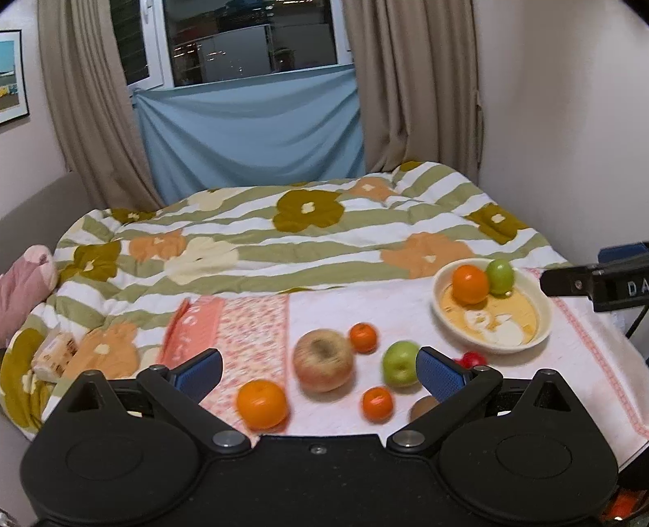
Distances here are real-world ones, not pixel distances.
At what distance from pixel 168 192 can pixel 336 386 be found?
157.7cm

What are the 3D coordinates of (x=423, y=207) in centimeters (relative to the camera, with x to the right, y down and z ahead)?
(34.2, -19.8, 101.3)

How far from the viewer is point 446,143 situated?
140.4cm

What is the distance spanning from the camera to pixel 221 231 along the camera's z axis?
3.459 ft

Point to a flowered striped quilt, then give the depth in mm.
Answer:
[283, 231], 1028 mm

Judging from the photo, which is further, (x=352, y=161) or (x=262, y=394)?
(x=352, y=161)

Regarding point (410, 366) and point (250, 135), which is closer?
point (410, 366)

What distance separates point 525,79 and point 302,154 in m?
1.171

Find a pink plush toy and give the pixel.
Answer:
(22,289)

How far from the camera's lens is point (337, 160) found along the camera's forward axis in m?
1.584

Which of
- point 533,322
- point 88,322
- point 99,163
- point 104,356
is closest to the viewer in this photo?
point 533,322

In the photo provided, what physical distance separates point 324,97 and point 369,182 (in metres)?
0.535

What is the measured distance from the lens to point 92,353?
61.1cm

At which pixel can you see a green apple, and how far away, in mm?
(501, 277), 414 mm

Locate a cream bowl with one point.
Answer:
[540, 321]

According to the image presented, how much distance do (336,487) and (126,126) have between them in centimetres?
164.6

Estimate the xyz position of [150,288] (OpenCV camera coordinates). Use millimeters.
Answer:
(-553, 73, 855)

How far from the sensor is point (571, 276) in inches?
5.48

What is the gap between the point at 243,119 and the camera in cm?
139.7

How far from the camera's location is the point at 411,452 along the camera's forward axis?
5.5 centimetres

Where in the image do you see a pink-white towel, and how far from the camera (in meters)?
(324, 308), 0.458 meters

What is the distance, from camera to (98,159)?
1.173 meters

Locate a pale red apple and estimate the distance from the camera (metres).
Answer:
[322, 359], 0.311 metres
